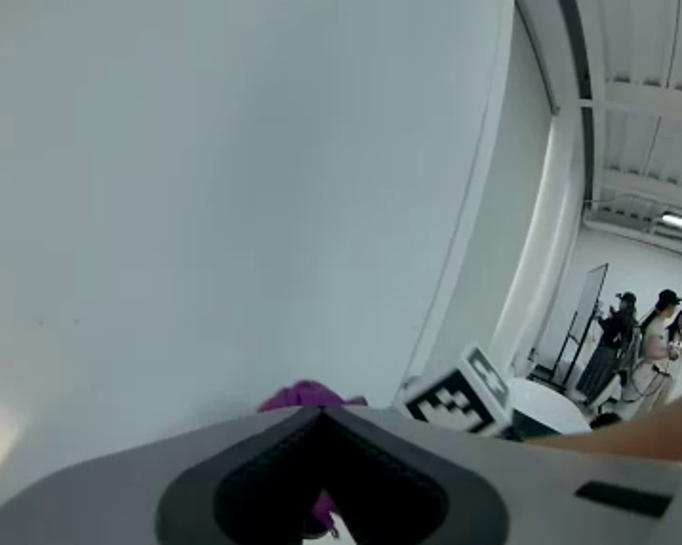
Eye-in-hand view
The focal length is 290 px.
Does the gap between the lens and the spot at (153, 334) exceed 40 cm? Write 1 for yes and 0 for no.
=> 0
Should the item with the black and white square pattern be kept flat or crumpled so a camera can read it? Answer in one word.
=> Flat
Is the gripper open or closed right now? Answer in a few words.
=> It looks open.
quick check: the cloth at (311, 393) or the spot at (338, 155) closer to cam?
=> Between the cloth at (311, 393) and the spot at (338, 155), the one more in the foreground is the cloth at (311, 393).
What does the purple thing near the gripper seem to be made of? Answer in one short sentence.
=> It seems to be made of soft, crumpled fabric.
